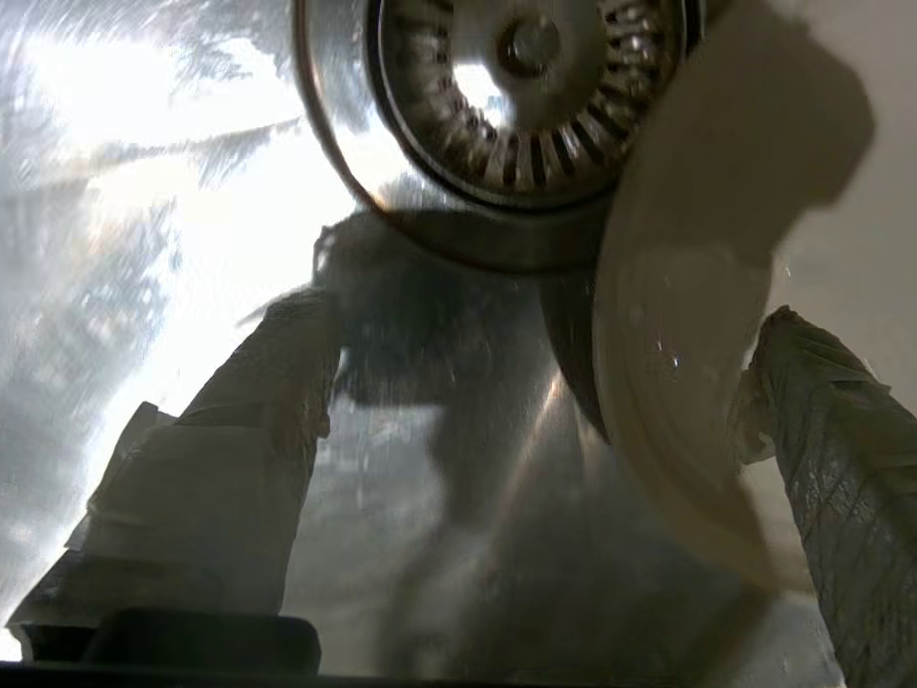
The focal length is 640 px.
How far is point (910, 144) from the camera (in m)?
0.19
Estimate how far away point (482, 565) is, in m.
0.22
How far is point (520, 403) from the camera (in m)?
0.20
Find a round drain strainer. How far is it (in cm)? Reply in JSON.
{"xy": [527, 81], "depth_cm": 17.8}
